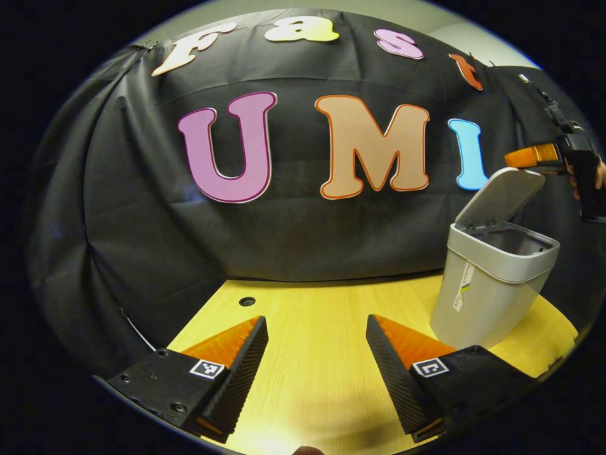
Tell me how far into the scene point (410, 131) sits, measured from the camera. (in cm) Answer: 43.2 cm.
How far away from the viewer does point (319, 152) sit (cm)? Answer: 44.2 cm.
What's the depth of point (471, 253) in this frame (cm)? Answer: 23.3 cm.
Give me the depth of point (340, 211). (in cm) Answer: 50.0 cm.
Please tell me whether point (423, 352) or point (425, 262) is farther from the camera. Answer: Point (425, 262).
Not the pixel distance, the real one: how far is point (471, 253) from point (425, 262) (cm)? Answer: 31.8 cm.
